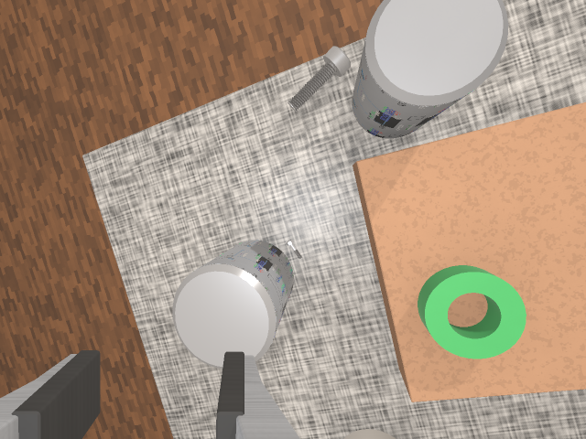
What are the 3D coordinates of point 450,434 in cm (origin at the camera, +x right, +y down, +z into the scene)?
(14.0, 19.6, 31.3)

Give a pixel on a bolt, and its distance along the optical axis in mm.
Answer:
[294,248], 307 mm

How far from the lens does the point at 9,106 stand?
43.21 inches

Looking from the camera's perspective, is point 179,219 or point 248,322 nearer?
point 248,322

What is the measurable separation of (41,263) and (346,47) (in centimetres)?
137.6

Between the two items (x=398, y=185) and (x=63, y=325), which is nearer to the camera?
(x=398, y=185)

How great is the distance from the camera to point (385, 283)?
256 mm

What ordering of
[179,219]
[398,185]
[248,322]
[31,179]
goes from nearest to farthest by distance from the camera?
1. [248,322]
2. [398,185]
3. [179,219]
4. [31,179]

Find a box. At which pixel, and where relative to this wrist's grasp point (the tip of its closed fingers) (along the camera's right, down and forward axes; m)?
(519,232), offset (0.202, -0.050, 0.130)

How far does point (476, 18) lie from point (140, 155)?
29.3 centimetres

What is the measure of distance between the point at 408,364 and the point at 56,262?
4.370ft

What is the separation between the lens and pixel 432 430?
1.030ft

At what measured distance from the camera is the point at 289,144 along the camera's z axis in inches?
11.92

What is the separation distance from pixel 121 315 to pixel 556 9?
1303 millimetres

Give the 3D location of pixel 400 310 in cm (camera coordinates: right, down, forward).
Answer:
(8.0, 6.9, 25.7)

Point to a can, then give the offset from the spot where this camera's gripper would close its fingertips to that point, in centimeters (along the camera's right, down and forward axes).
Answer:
(233,302), offset (0.8, -0.5, 9.5)

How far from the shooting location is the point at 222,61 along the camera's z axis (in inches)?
39.26

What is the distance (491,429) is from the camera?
30.8cm

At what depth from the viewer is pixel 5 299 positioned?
46.54 inches

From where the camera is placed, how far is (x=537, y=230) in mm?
241
